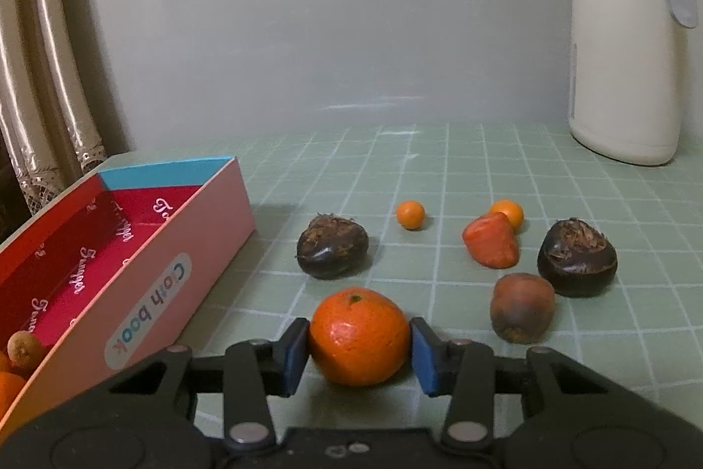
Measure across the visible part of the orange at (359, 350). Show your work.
Physical span: about 3.5 cm
Opposite edges: (359, 287), (359, 386)
Span in pixels = 386 - 287 = 99 px
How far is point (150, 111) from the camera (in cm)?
54.2
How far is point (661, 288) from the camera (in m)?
0.158
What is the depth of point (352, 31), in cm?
40.2
